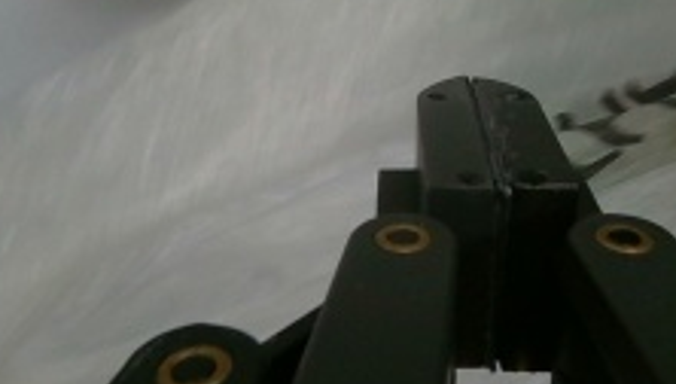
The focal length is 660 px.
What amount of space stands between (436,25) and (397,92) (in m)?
0.03

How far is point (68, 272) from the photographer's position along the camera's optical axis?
174 millimetres

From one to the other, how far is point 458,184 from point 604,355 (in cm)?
2.6

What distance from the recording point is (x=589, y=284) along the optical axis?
6.7cm

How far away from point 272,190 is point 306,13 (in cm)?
5.7

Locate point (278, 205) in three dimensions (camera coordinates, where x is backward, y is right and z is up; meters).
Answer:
(-0.184, -0.016, -0.003)

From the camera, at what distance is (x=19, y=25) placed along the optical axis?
0.677ft

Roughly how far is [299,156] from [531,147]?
11.0 cm

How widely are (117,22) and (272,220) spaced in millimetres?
85

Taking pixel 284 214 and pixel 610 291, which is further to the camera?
pixel 284 214

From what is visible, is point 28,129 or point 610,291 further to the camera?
point 28,129

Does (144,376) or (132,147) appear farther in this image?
(132,147)

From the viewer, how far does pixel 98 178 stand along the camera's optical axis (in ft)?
0.60

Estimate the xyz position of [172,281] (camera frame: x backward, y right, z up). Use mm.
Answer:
(-176, -41, -22)

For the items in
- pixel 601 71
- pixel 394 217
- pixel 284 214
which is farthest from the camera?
pixel 601 71

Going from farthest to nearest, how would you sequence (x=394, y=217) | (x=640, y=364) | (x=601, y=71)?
(x=601, y=71) > (x=394, y=217) > (x=640, y=364)

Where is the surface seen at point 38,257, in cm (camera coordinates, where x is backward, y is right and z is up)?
(-17.4, -7.3, -1.6)

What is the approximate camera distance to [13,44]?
20.4 centimetres

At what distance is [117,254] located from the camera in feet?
0.58

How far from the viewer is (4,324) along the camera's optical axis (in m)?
0.16

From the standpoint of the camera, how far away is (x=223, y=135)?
18.8 centimetres

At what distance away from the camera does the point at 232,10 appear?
20.0 centimetres
